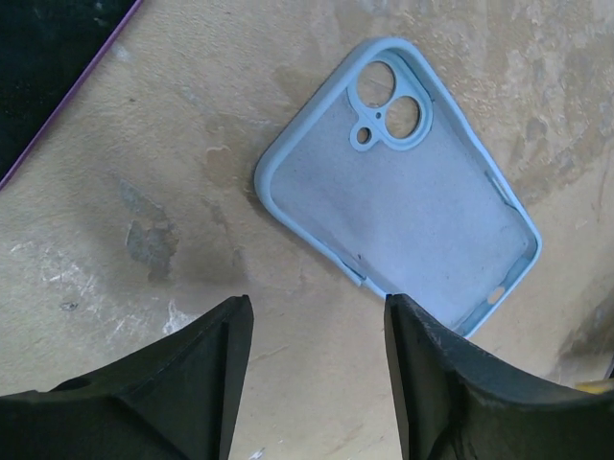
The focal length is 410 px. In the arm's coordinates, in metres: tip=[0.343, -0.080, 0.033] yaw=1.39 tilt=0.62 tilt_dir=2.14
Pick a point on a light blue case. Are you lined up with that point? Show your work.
Light blue case: pixel (404, 206)
Going straight down, the gripper lands at: (294, 273)
Error right in the picture ~ 0.050 m
Error up in the picture ~ 0.022 m
Picture right, in the arm's axes = (cos(yaw), sin(yaw)) = (cos(1.39), sin(1.39)) = (0.180, 0.984)
Picture up, in the arm's axes = (-sin(yaw), cos(yaw)) = (-0.984, 0.180)
Move = error right * picture right + error up * picture up = 0.050 * (0.180, 0.984) + 0.022 * (-0.984, 0.180) = (-0.013, 0.053) m
Goal = tip + move = (0.343, -0.080) + (-0.013, 0.053) = (0.330, -0.027) m
Distance to move = sqrt((-0.013)**2 + 0.053**2) = 0.055 m
Lined up (within 0.02 m)? 0.055 >= 0.02, so no
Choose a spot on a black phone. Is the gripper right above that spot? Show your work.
Black phone: pixel (16, 50)
Going straight down, the gripper lands at: (294, 273)
Error right in the picture ~ -0.070 m
Error up in the picture ~ 0.084 m
Picture right, in the arm's axes = (cos(yaw), sin(yaw)) = (cos(1.39), sin(1.39)) = (0.180, 0.984)
Picture up, in the arm's axes = (-sin(yaw), cos(yaw)) = (-0.984, 0.180)
Move = error right * picture right + error up * picture up = -0.070 * (0.180, 0.984) + 0.084 * (-0.984, 0.180) = (-0.095, -0.054) m
Goal = tip + move = (0.343, -0.080) + (-0.095, -0.054) = (0.248, -0.134) m
Distance to move = sqrt((-0.095)**2 + (-0.054)**2) = 0.109 m
Lined up (within 0.02 m)? 0.109 >= 0.02, so no
